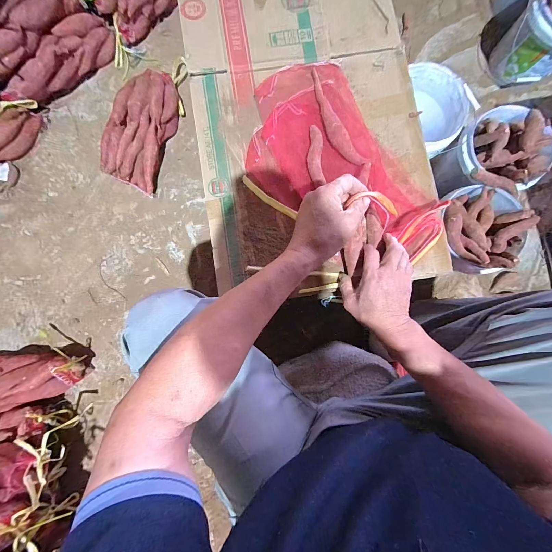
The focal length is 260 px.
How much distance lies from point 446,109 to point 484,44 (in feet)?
2.002

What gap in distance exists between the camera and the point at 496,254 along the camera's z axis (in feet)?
2.000

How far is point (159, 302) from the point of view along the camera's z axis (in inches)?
12.75

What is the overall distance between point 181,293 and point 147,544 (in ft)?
0.757

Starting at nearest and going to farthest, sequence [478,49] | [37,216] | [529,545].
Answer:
[529,545] < [37,216] < [478,49]

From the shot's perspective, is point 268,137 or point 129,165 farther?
point 129,165

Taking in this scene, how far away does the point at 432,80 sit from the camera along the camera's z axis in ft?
2.178

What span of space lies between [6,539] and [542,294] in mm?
1055

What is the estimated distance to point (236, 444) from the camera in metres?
0.336

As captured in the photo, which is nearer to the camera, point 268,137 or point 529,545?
point 529,545

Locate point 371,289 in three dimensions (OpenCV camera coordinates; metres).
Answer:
(0.148, 0.021, 0.406)

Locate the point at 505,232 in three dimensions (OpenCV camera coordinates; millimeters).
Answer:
(536, -101, 615)

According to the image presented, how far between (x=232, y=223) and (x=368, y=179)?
26.4 cm

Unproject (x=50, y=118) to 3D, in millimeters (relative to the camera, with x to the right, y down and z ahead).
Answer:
(-742, -517, 865)

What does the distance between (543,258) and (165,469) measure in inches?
44.46

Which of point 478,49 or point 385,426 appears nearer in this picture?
point 385,426

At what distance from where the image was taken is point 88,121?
0.877m

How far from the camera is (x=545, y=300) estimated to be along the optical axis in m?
0.378

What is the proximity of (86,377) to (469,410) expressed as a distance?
0.927 metres

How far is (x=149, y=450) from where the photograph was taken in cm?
21.7

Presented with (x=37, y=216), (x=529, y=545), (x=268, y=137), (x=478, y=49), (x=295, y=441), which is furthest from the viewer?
(x=478, y=49)

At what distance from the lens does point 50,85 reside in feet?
2.686

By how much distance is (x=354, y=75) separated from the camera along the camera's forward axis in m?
0.531
